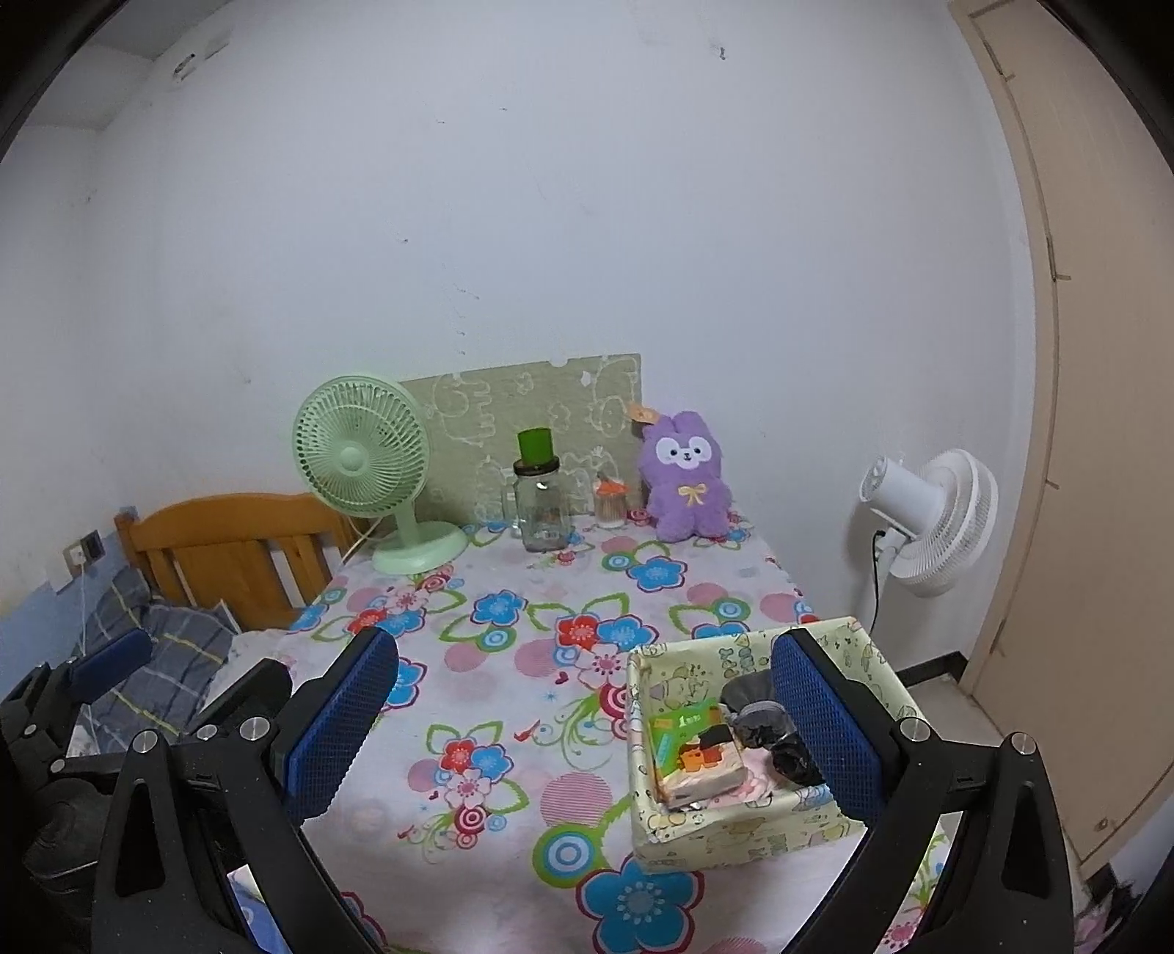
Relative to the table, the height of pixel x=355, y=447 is 22.6 centimetres.
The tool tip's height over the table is 25.0 centimetres.
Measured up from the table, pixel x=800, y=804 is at 9.7 centimetres.
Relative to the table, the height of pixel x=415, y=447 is 20.7 centimetres.
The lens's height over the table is 33.2 centimetres.
